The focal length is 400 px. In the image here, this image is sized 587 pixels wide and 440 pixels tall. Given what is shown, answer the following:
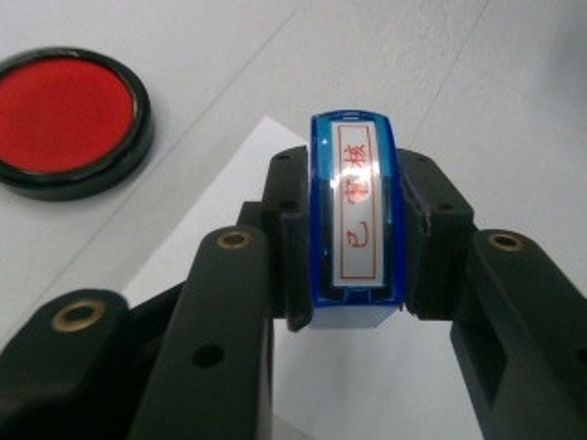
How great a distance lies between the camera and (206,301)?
0.210ft

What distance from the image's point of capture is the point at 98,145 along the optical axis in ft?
0.532

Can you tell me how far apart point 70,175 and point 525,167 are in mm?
208

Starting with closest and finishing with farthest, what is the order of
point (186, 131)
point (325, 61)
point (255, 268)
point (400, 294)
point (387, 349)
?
point (255, 268) → point (400, 294) → point (387, 349) → point (186, 131) → point (325, 61)

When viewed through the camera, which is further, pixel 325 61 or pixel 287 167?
pixel 325 61

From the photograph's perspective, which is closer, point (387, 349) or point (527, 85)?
point (387, 349)

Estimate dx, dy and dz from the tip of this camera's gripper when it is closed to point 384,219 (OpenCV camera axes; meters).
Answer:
(0.010, 0.004, -0.011)

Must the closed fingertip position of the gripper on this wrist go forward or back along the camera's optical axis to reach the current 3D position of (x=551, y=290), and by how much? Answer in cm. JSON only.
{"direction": "back", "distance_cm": 4.4}

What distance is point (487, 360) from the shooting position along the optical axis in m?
0.073

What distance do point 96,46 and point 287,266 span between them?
0.556 feet

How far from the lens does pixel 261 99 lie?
19.5cm

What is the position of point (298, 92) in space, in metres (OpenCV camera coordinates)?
(0.003, -0.064, 0.199)

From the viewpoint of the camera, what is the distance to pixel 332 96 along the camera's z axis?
0.201 m

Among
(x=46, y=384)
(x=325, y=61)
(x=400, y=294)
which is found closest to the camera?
(x=46, y=384)

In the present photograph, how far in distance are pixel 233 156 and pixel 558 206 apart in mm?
162

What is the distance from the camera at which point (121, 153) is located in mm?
162

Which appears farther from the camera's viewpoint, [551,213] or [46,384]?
[551,213]

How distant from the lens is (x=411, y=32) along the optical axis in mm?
226

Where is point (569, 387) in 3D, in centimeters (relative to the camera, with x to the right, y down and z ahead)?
(3.4, 2.1, 4.7)

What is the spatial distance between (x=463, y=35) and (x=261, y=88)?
13.0cm

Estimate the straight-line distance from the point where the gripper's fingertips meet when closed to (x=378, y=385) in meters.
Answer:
0.082

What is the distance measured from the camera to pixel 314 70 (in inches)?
8.10

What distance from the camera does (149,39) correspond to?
20.2 centimetres

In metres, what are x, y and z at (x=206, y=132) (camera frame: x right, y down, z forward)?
(-0.039, -0.040, 0.184)

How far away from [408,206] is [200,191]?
4.06 inches

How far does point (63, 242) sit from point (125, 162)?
0.039 meters

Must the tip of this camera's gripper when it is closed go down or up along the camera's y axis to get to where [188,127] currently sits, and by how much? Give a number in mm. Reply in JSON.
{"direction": "up", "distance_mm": 37}
